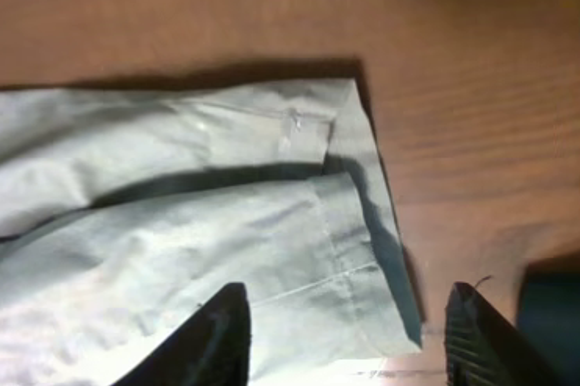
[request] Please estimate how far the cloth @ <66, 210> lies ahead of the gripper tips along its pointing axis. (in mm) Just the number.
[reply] 153
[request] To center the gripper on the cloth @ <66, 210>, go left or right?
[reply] left
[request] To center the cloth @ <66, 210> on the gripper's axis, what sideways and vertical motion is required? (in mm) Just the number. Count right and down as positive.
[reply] (-150, 74)
